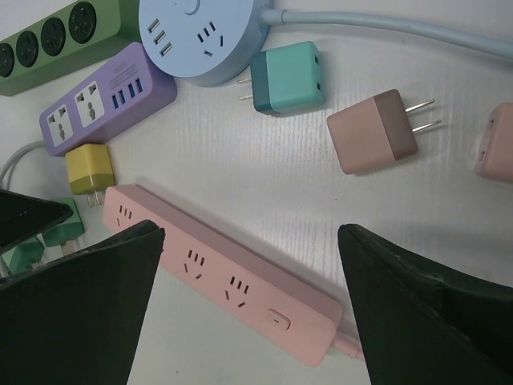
Input: If the teal plug @ (287, 79) and the green plug @ (20, 258) were towed in a line straight toward the camera, would the green plug @ (20, 258) be in front?
Output: no
Input: If you numbered the teal plug @ (287, 79) and the green plug @ (20, 258) from left to right, which would get number 1: the green plug @ (20, 258) or the teal plug @ (287, 79)?
Output: the green plug
Input: Facing the same way as the lens, would the green plug @ (20, 258) be off to your left or right?
Output: left
Input: Does a band rising from the image's bottom edge touch the round blue socket hub before it touches the green plug @ (20, 258)?
Output: no
Input: Someone behind the camera has a finger on the teal plug @ (287, 79). Should I tell them to slide it left or right to reach the round blue socket hub?
Output: left
Input: With x increasing toward the image's left edge, which of the green block @ (116, 30) or the round blue socket hub has the smaller x?
Output: the round blue socket hub
